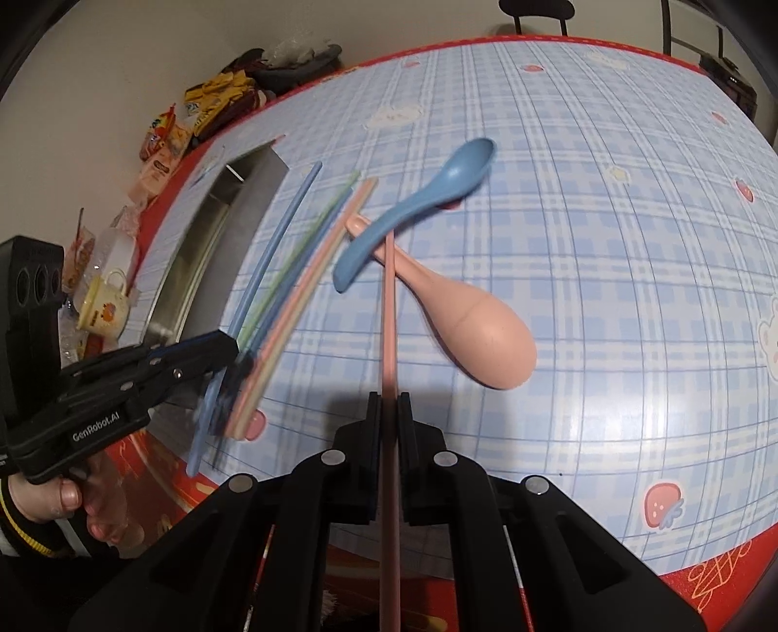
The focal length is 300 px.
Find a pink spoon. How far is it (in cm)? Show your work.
Location: (479, 330)
Endpoints: (438, 335), (483, 290)
Apparent span = √((483 - 438)² + (335 - 290)²) = 64 px
True span ≈ 3.1 cm
Depth = focal length · true span / apparent span = 300 · 3.1 / 64 = 14.5 cm
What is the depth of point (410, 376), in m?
0.157
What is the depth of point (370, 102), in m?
0.296
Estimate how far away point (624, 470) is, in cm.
9.6
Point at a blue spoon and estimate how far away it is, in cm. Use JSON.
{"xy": [463, 172], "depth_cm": 18.0}
